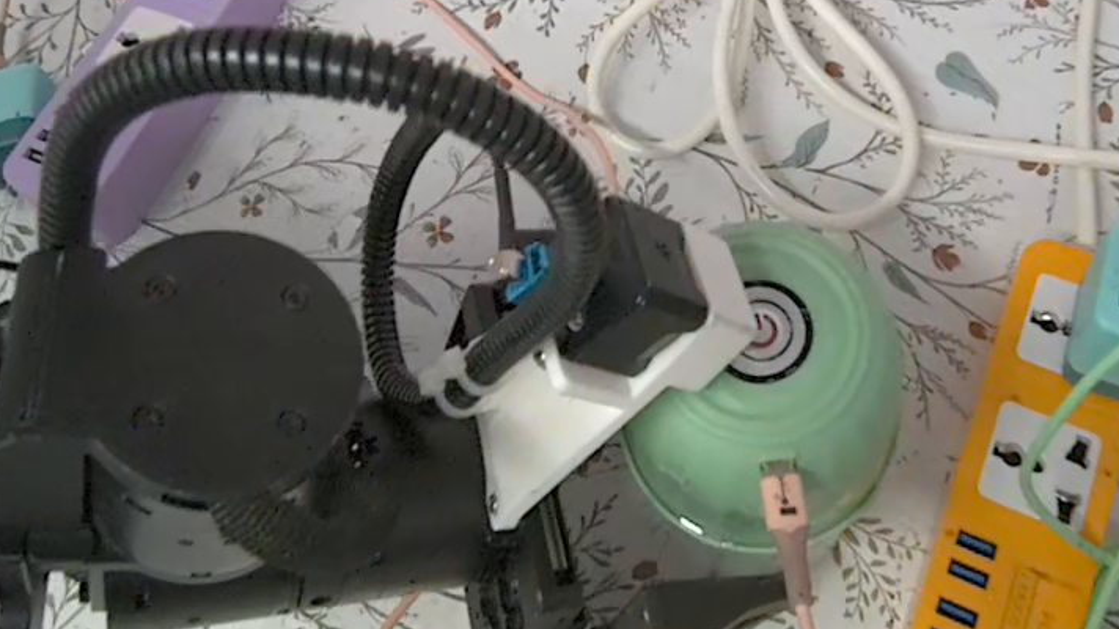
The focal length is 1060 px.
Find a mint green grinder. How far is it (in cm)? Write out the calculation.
Position in the image: (807, 395)
Edges: (709, 543), (851, 257)
Size in the image = √((851 - 709)² + (543 - 257)²) = 319 px
True size ≈ 8.7 cm
Depth = focal length · true size / size in the image = 1060 · 8.7 / 319 = 28.9 cm
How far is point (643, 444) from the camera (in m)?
0.303
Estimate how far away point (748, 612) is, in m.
0.303
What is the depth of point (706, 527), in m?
0.306
